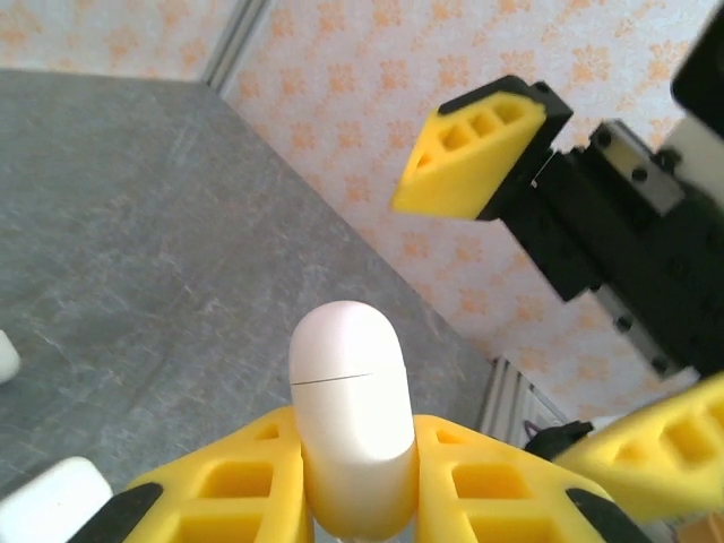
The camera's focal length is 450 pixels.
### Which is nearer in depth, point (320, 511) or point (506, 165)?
Point (320, 511)

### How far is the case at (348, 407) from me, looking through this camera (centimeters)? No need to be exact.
7 cm

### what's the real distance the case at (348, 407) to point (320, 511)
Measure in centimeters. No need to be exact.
2 cm

